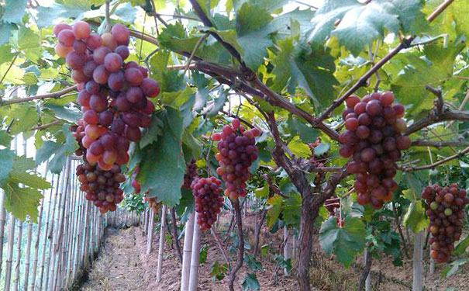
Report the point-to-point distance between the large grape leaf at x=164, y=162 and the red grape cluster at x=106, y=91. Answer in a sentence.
The real-world distance between the large grape leaf at x=164, y=162 and the red grape cluster at x=106, y=91 is approximately 16.2 cm.
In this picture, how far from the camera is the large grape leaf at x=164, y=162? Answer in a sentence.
The distance from the camera to the large grape leaf at x=164, y=162 is 90.4 cm.
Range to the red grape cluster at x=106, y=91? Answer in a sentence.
The red grape cluster at x=106, y=91 appears at a camera distance of 86.9 cm.
